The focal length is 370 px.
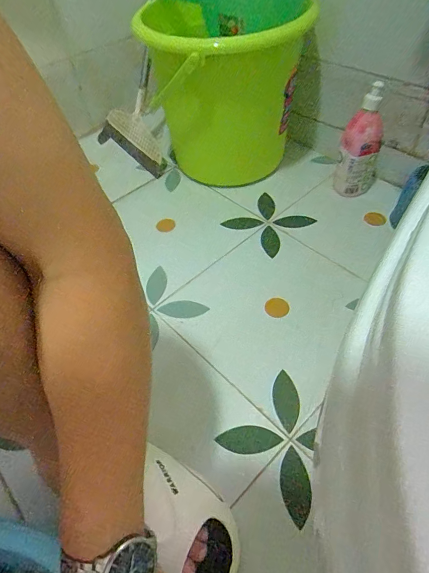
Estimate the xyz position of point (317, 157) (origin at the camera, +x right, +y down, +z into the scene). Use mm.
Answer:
(233, -292, 834)

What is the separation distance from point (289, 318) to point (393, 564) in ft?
1.087

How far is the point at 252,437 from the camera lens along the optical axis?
1.618 feet

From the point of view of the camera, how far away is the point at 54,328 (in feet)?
0.755

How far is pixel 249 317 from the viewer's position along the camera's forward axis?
621 mm

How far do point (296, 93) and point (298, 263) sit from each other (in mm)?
374

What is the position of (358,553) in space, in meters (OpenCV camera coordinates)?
(0.157, 0.289, 0.402)

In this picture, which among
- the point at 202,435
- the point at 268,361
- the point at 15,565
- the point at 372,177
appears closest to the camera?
the point at 15,565

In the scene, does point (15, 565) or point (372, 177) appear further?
point (372, 177)

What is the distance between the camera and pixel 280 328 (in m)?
0.601

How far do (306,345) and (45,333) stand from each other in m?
0.427

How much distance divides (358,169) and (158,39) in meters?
0.444

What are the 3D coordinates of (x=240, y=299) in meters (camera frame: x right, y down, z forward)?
(0.046, 0.023, 0.646)

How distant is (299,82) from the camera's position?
2.441 ft

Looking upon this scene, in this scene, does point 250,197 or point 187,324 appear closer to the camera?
point 187,324

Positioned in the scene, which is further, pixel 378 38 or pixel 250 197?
pixel 250 197

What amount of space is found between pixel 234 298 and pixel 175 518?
34.9 centimetres

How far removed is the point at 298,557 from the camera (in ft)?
1.354

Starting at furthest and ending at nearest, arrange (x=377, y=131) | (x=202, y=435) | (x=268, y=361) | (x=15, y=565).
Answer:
1. (x=377, y=131)
2. (x=268, y=361)
3. (x=202, y=435)
4. (x=15, y=565)

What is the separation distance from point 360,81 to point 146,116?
19.14 inches

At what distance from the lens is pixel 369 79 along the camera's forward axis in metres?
0.687

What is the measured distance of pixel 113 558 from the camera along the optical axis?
0.847ft

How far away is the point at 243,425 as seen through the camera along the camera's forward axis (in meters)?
0.505
